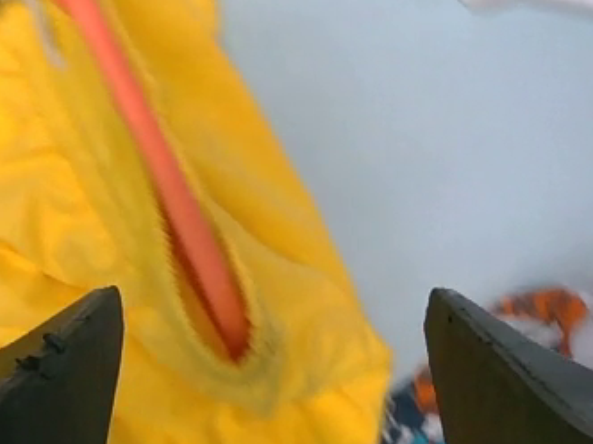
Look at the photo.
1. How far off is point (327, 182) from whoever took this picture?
Looks like 18.6 inches.
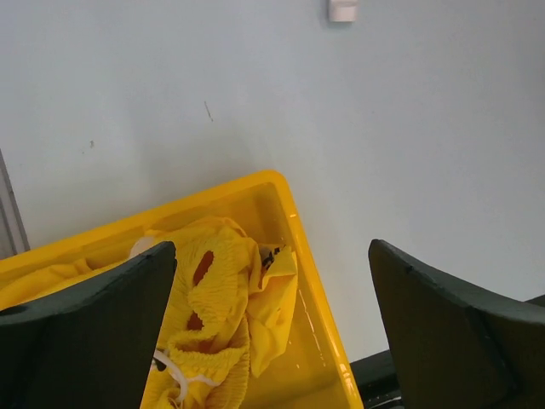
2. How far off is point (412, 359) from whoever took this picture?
Looks like 4.0 inches.
